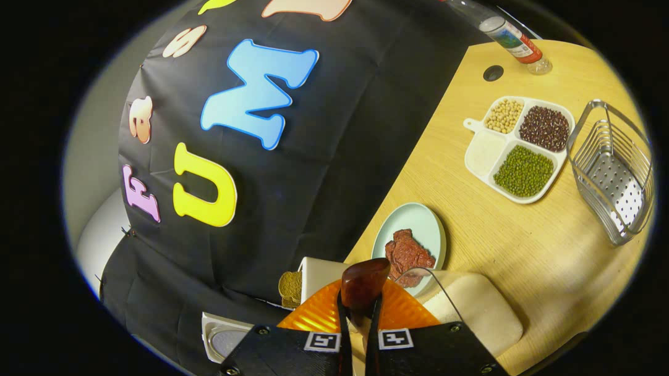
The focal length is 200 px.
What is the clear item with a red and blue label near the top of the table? A plastic bottle
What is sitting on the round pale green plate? A reddish-brown piece of what looks like meat is on the plate.
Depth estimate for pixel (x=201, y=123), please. about 50cm
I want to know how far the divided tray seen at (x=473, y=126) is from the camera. about 27cm
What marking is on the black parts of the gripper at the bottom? They have black-and-white square markers on them.
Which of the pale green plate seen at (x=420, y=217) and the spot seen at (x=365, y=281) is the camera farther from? the pale green plate
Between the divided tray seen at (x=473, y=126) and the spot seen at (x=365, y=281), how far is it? about 34cm
